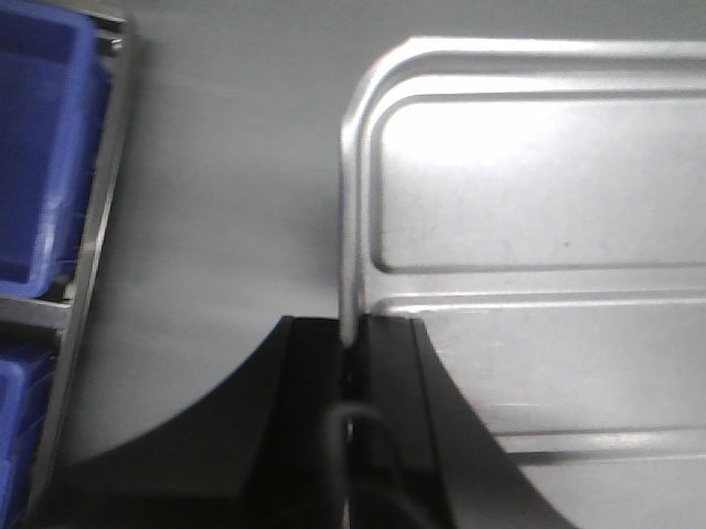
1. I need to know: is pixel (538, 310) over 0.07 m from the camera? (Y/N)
Y.
